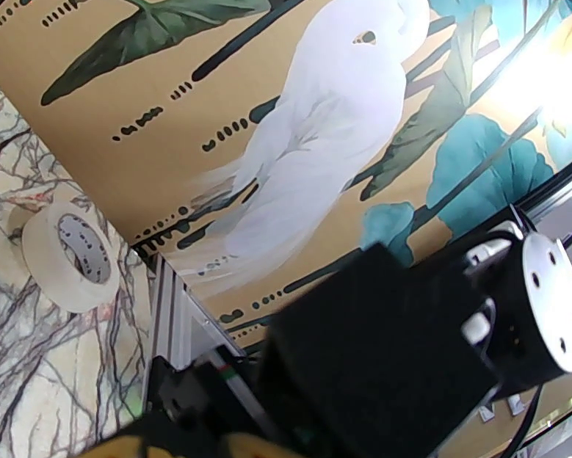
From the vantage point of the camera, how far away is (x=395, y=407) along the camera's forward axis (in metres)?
0.082

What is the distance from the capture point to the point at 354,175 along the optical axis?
74.6 cm

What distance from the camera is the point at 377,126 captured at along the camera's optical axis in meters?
0.712

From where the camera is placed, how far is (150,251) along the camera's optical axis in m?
0.741

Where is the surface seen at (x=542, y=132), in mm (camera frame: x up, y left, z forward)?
(164, -475, 774)

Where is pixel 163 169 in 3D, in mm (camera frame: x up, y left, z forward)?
(85, 173, 680)

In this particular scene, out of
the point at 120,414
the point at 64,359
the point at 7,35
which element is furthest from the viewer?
the point at 7,35

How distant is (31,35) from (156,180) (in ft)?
0.896

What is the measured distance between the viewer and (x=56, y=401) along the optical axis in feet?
1.201

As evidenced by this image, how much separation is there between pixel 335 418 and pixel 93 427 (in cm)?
39.0

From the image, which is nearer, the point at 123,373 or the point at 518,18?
the point at 123,373

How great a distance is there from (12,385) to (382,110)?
597mm

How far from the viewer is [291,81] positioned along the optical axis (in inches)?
25.78

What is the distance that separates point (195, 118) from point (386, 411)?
0.617 meters

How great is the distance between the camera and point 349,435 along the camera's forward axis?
0.258 ft

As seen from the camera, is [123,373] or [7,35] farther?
[7,35]

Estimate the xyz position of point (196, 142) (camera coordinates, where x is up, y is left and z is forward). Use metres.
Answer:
(0.121, 0.124, 0.671)

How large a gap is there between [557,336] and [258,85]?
1.836 ft

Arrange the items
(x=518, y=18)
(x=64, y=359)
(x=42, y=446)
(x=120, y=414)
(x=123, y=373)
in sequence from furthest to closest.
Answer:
(x=518, y=18) > (x=123, y=373) > (x=120, y=414) > (x=64, y=359) > (x=42, y=446)

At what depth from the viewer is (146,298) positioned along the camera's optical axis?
0.625 metres

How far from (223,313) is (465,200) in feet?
1.520

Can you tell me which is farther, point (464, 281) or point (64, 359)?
point (64, 359)

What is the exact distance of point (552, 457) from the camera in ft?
10.003
